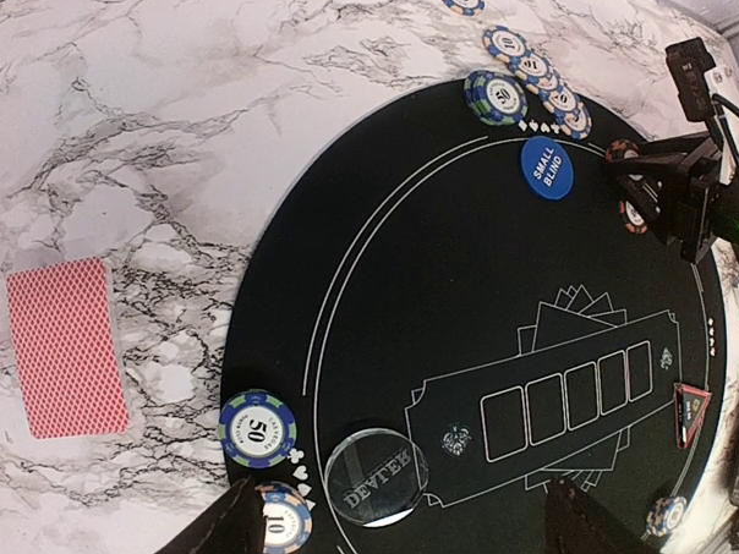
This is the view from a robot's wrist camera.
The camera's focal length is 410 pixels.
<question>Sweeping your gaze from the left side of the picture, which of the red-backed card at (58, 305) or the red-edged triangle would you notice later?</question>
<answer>The red-edged triangle</answer>
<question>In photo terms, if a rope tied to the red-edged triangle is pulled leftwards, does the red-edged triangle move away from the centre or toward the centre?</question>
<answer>Toward the centre</answer>
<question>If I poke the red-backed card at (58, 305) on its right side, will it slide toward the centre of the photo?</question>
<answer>No</answer>
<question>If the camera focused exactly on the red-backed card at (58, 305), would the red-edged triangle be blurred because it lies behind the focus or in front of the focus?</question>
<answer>Behind the focus</answer>
